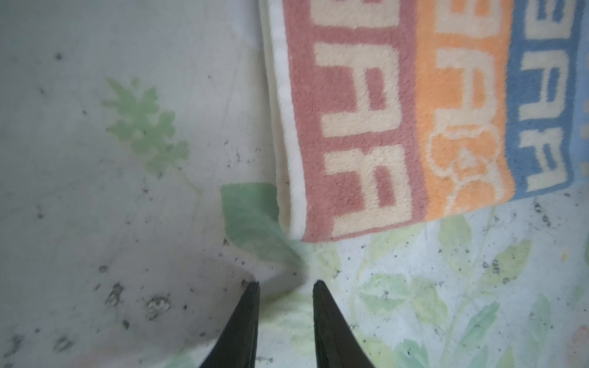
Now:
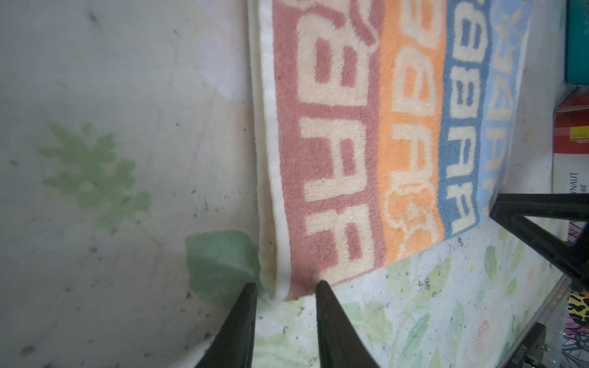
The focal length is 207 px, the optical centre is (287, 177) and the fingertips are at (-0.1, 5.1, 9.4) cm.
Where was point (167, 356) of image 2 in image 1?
[208, 294]
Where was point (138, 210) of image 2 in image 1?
[179, 158]
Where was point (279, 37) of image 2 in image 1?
out of view
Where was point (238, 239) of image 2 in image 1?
[270, 192]
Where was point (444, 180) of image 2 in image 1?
[516, 122]
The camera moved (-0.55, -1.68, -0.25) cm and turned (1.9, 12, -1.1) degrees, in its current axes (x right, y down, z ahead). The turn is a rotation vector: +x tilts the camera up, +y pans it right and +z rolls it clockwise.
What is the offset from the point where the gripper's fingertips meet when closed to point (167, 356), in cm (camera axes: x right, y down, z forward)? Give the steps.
Same point in image 1: (208, 294)
Lens distortion: small, but non-square pixels can throw off triangulation
Depth ≈ 8.3 cm
Right of the camera ≈ -4.8 cm
Down from the camera ≈ 6.8 cm
From the fingertips = (right, down, depth) - fingertips = (-4.8, 6.8, 8.3) - (-0.1, 5.1, 9.4) = (-4.7, 1.7, -1.1) cm
Between the fingers? maybe
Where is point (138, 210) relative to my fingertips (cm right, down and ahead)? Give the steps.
Same point in image 1: (179, 158)
Lens distortion: small
Without the rotation = (179, 158) rotated by (-1.9, -12, 1.1) degrees = (117, 160)
Disparity in y = 160 - 210 = -50 px
Pixels from centre = 160 - 177 = -17 px
Depth = (focal length · move down - pixels from centre · move ahead) / disparity = (207 · (-1.68) - (-17) · (-0.25)) / (-50) = (-347.76 - 4.25) / (-50) = -352.01 / (-50) = 7.0 cm
Right of the camera = (x - centre x) · depth / focal length = (138 - 287) · 7.0 / 207 = -5.0 cm
Down from the camera = (y - centre y) · depth / focal length = (210 - 177) · 7.0 / 207 = 1.1 cm
From the fingertips = (right, down, depth) - fingertips = (-5.0, 1.1, 7.0) - (-0.1, 5.1, 9.4) = (-4.9, -4.0, -2.4) cm
Between the fingers? no
